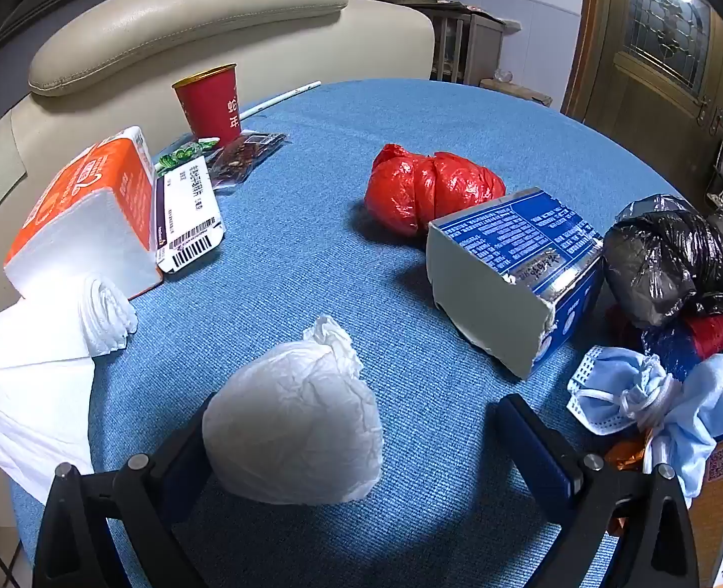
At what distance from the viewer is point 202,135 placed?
0.253 m

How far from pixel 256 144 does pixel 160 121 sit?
0.199 meters

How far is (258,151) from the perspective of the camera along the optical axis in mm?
230

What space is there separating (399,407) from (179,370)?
9.8cm

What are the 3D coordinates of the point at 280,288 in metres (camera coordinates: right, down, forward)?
(-0.040, -0.003, 0.148)

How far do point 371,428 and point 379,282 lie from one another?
8.3 cm

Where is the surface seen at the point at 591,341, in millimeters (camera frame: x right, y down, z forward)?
(119, 23, 126)

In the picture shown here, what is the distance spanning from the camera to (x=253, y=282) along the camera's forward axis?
15.1 cm

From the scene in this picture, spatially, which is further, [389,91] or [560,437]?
[389,91]

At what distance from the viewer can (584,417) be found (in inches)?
3.48

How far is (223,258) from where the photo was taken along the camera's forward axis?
0.538ft

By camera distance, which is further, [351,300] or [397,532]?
[351,300]

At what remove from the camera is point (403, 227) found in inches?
5.99

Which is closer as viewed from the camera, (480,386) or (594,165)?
(480,386)

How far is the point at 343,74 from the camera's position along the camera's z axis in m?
0.467

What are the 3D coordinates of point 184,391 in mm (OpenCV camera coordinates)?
(-77, 41, 114)

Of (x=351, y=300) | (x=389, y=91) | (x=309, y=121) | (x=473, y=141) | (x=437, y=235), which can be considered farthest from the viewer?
(x=389, y=91)

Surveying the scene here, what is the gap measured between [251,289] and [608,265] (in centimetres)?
17.2

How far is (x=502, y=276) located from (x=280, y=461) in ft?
0.299

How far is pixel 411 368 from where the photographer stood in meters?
0.121

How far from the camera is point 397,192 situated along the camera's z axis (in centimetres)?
14.3

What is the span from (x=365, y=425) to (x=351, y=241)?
11.1 cm

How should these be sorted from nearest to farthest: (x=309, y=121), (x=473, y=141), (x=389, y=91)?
(x=473, y=141), (x=309, y=121), (x=389, y=91)
